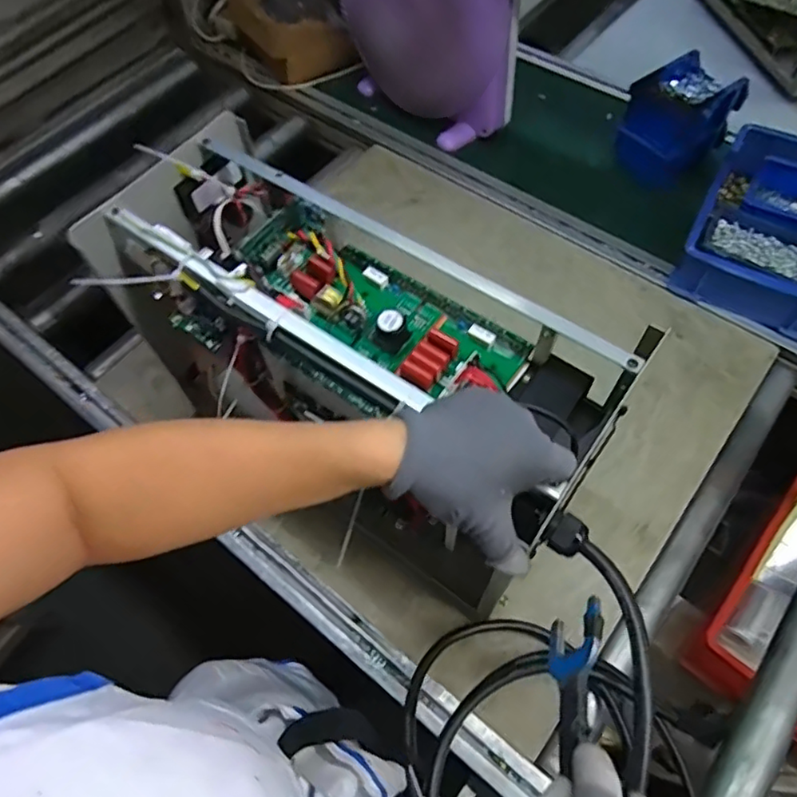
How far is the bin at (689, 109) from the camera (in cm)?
89.1
